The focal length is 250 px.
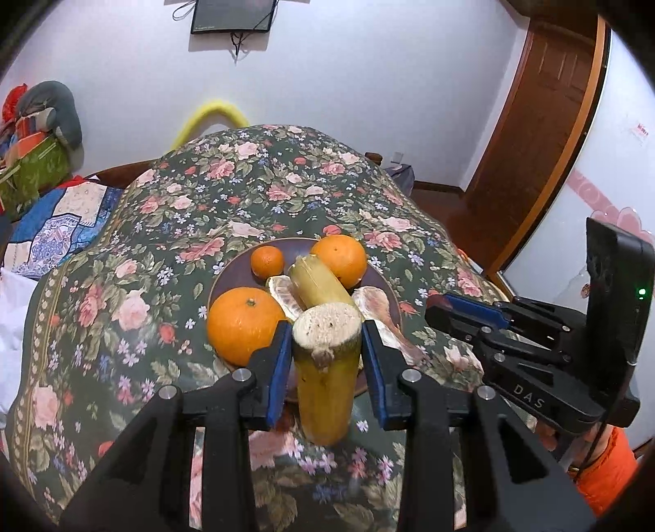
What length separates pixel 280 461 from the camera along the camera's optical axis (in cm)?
14.2

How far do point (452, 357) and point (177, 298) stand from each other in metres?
0.302

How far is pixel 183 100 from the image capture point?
0.953 meters

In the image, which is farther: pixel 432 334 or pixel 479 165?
pixel 479 165

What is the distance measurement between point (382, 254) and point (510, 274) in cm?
127.4

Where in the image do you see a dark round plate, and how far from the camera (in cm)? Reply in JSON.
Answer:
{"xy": [229, 275], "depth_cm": 25.0}

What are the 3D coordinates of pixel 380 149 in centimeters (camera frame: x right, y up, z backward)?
(36.8, 80.4, -161.3)

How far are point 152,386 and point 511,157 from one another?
2331 millimetres

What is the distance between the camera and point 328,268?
0.235 meters

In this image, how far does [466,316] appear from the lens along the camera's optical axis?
0.146 meters

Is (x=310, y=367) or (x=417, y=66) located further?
(x=417, y=66)

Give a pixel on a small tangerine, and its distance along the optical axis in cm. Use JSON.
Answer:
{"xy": [267, 260], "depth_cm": 25.4}

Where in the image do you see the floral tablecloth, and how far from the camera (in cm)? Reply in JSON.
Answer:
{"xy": [245, 192], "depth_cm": 44.2}

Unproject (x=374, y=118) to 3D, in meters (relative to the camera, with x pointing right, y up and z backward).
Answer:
(0.297, 0.938, -1.419)

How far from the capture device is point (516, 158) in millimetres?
1461

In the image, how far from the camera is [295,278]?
0.736 ft

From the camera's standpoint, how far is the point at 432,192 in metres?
2.081

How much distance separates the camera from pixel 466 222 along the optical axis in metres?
1.868

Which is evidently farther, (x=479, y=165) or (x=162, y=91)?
(x=479, y=165)

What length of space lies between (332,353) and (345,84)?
5.058ft

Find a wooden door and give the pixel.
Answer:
[544,122]
